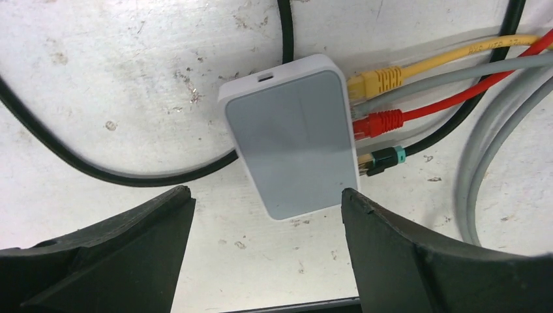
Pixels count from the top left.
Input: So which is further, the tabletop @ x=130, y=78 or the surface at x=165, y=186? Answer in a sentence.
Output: Out of the tabletop @ x=130, y=78 and the surface at x=165, y=186, the one further from the camera is the surface at x=165, y=186.
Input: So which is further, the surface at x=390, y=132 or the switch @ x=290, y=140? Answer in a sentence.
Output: Out of the surface at x=390, y=132 and the switch @ x=290, y=140, the one further from the camera is the surface at x=390, y=132.
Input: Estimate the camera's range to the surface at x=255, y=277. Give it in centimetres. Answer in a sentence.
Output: The estimated depth of the surface at x=255, y=277 from the camera is 28.5 cm.
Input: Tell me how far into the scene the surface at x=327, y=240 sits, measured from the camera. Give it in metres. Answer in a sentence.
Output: The surface at x=327, y=240 is at a depth of 0.260 m.
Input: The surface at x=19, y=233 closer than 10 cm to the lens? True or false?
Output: False.
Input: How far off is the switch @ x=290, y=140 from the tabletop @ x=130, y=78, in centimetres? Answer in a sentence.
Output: A string stretched from the tabletop @ x=130, y=78 to the switch @ x=290, y=140 would measure 10.4 cm.
